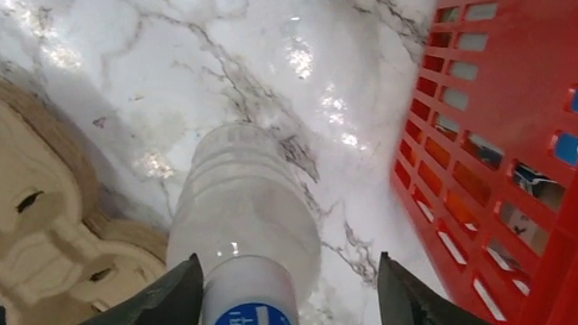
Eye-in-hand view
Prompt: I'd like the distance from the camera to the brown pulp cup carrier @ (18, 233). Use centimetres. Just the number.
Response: 26.8

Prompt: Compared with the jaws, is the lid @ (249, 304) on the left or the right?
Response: left

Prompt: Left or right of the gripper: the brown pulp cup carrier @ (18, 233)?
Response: left

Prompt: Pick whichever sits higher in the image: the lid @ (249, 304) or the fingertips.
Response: the fingertips

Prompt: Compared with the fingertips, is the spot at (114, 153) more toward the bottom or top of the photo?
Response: top

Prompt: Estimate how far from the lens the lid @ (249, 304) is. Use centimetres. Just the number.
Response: 13.1

